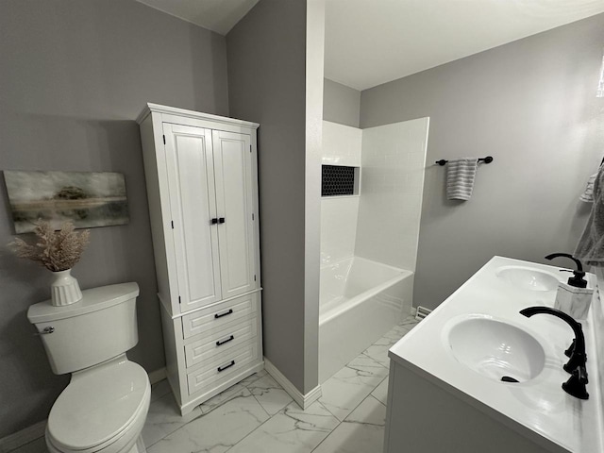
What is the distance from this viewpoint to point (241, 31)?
66.9 inches

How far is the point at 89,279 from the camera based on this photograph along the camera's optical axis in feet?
4.97

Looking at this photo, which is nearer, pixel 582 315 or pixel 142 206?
pixel 582 315

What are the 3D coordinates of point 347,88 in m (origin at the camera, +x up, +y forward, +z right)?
(1.58, 2.74, 0.52)

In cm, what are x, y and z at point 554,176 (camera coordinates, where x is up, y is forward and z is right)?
(38, 178, 188)

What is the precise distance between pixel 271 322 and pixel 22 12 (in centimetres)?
227

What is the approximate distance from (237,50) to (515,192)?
2451 mm

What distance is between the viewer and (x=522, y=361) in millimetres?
1017

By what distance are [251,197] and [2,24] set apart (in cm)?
147

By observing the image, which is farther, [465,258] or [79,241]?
[465,258]

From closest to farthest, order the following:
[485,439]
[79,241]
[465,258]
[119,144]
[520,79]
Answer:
[485,439]
[79,241]
[119,144]
[520,79]
[465,258]

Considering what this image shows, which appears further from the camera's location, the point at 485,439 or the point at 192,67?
the point at 192,67

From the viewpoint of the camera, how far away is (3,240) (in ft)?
4.18

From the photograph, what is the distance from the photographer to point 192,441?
56.1 inches

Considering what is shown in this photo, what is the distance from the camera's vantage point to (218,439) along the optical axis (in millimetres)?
1435

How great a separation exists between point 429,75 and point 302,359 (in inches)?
108

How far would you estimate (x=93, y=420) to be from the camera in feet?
3.56

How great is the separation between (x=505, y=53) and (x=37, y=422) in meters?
4.13

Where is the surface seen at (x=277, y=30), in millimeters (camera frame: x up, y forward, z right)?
(1162, 1422, -143)

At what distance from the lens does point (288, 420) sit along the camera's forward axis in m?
1.55

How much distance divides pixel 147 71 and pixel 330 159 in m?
1.68

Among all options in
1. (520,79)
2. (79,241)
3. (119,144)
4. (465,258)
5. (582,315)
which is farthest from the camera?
(465,258)

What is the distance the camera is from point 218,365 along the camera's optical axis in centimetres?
172
